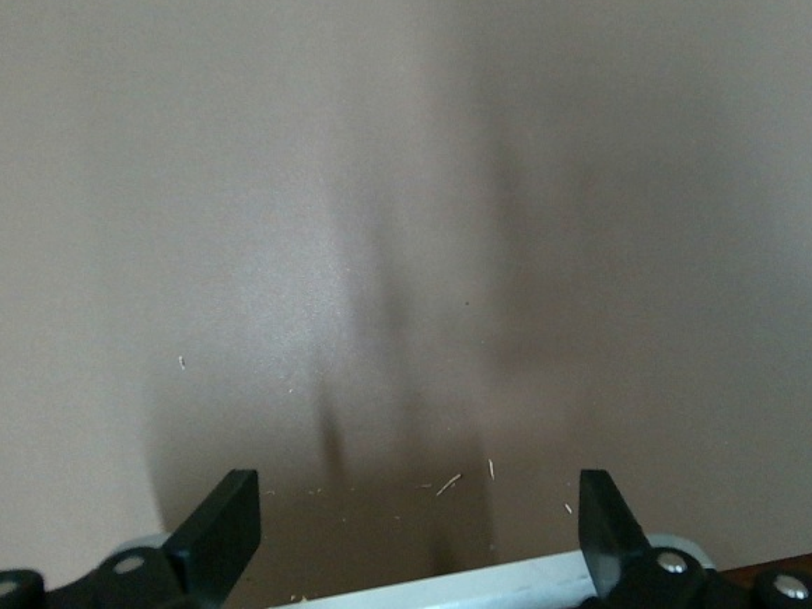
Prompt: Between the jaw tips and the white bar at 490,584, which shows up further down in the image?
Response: The white bar at 490,584.

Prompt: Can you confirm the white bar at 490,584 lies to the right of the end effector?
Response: Yes.

